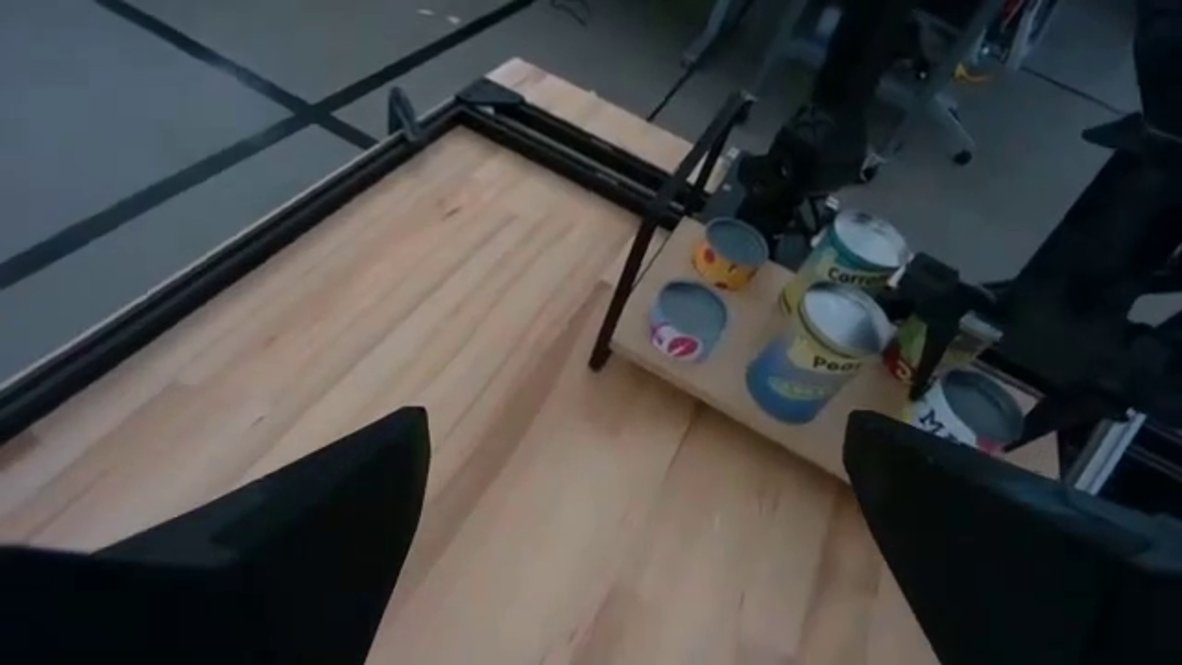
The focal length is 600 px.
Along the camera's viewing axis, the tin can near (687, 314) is 0.489 meters out.
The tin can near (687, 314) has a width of 0.058 meters.
